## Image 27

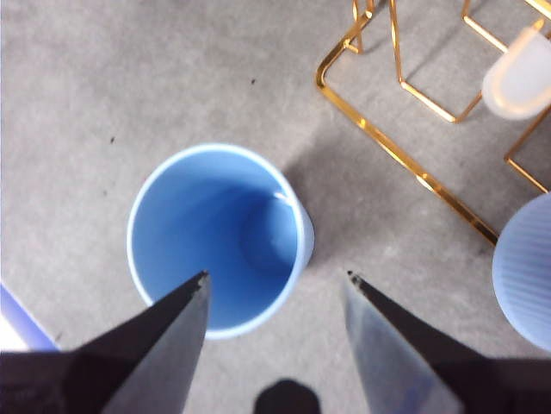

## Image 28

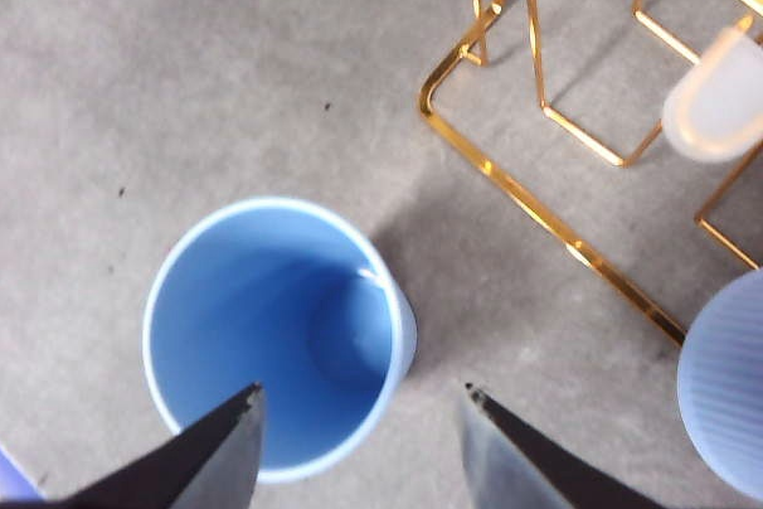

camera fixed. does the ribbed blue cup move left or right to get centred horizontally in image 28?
left
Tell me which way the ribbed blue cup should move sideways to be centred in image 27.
left
